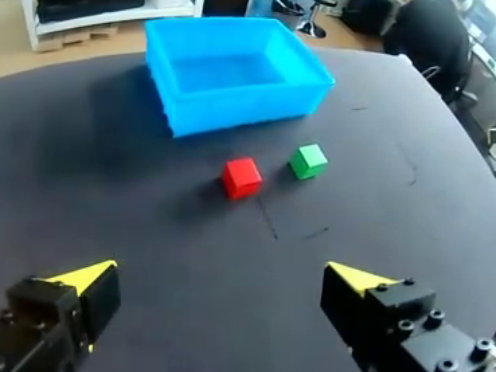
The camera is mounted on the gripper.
Q: Before I pick it up, is the red cube located at (241, 177) wider than 90 mm?
A: Nope.
Q: In this image, which is closer: the blue plastic box located at (226, 73) or the green cube located at (307, 163)?
A: The green cube.
Q: what depth is the red cube located at (241, 177) at
A: Roughly 290 mm.
